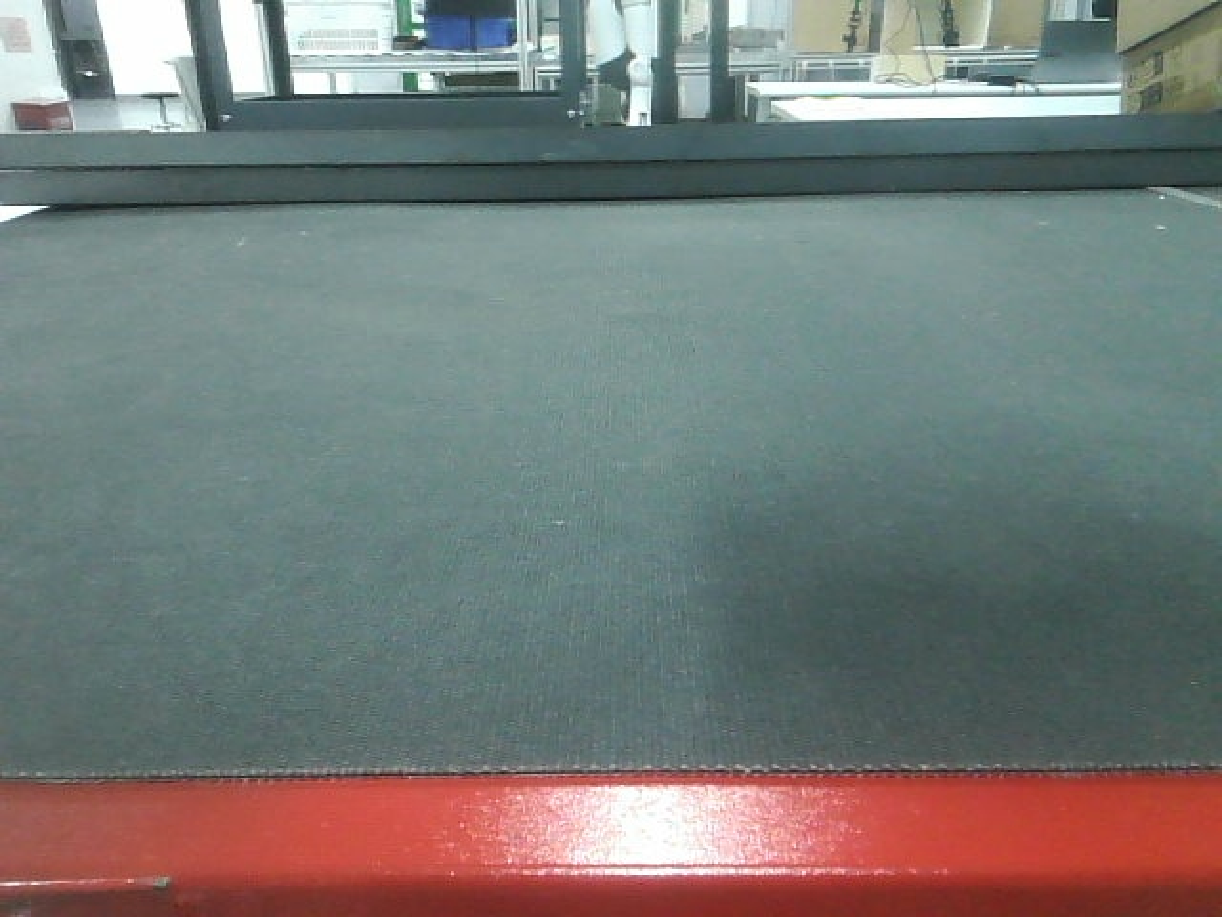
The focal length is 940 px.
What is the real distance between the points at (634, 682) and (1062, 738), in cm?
12.2
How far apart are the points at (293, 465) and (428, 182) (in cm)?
72.2
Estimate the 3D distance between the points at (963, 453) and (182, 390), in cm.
42.8
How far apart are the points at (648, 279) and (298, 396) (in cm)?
32.1
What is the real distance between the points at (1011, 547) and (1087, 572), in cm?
2.8
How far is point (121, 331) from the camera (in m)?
0.653
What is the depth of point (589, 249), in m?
0.849
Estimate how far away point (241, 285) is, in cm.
75.7
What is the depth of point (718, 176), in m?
1.061
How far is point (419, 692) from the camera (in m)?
0.289
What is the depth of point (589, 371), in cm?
56.8
